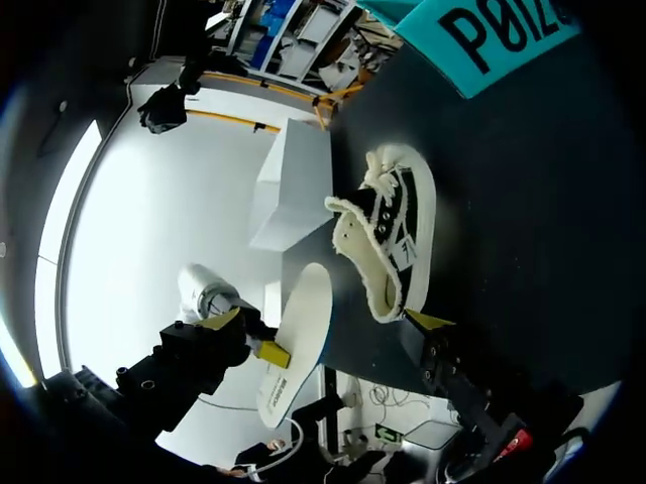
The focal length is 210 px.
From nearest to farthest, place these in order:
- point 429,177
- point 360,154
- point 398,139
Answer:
point 429,177
point 398,139
point 360,154

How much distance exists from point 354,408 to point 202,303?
169.4 centimetres

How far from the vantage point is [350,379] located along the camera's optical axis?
4.792 feet

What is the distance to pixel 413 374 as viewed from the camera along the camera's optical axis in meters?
0.242

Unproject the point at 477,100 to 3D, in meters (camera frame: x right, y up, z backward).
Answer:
(0.214, 0.194, -0.190)

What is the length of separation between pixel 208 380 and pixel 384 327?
0.997 ft

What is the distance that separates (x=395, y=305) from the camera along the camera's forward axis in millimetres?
249

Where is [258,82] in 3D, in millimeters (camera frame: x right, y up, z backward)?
(-622, 1497, -1551)

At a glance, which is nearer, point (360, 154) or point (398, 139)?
point (398, 139)

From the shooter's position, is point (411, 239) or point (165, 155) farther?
point (165, 155)

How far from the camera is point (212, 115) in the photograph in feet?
4.001

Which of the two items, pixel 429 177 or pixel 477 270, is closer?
pixel 477 270

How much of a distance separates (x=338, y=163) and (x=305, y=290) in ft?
1.256

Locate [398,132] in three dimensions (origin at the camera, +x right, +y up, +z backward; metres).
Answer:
(0.135, 0.196, -0.340)

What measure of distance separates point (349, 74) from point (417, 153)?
2277 millimetres

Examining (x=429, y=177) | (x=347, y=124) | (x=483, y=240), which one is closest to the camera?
(x=483, y=240)

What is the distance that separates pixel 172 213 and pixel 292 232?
1356 mm

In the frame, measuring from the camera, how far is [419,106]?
29.1 centimetres

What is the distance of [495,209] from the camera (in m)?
0.183

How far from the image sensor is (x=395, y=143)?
34.6cm

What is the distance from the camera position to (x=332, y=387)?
1.564m

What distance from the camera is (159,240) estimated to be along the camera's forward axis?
127.4 cm

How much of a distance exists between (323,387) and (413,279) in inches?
70.53
